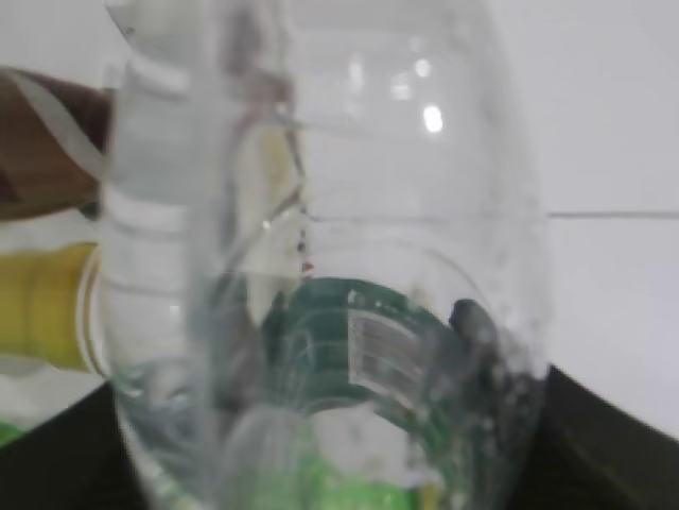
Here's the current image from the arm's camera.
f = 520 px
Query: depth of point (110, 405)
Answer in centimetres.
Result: 7.9
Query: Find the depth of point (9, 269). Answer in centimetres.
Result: 24.1
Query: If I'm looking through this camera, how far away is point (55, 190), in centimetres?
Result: 18.7
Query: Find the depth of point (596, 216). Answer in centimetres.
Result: 46.2
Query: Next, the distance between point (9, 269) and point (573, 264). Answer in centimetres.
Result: 41.2
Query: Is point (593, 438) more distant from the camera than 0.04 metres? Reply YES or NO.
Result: YES
